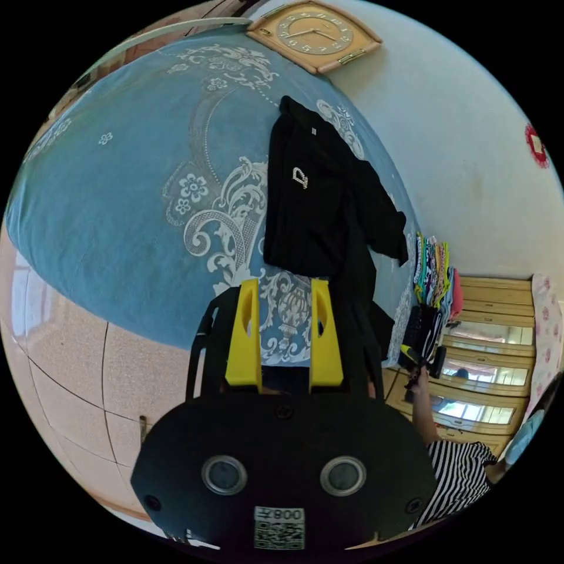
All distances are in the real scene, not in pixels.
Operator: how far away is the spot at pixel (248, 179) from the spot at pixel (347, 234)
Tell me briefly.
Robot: Approximately 214 mm.
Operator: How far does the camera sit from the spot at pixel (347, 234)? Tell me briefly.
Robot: About 313 mm from the camera.
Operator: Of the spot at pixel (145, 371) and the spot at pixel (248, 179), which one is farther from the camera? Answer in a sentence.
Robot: I think the spot at pixel (145, 371).
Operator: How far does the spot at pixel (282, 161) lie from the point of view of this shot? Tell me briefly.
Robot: About 244 mm from the camera.
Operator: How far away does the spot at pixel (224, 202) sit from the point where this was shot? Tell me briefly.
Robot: About 207 mm from the camera.
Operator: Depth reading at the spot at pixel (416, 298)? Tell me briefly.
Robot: Looks like 945 mm.
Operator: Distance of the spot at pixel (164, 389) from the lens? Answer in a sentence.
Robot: It's about 615 mm away.
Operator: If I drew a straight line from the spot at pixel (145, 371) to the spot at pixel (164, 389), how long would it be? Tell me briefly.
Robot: Estimated: 137 mm.
